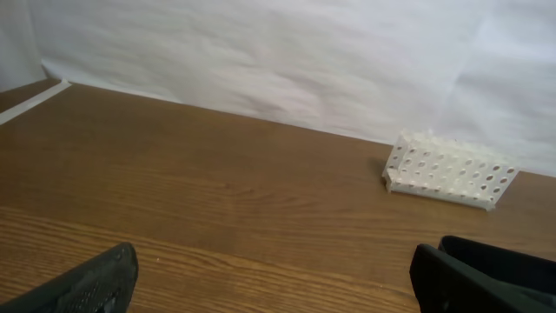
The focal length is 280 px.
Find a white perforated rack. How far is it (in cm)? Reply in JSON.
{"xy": [440, 169], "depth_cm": 45.3}
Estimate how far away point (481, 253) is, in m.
0.334
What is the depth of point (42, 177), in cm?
36.9
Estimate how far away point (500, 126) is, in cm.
59.1
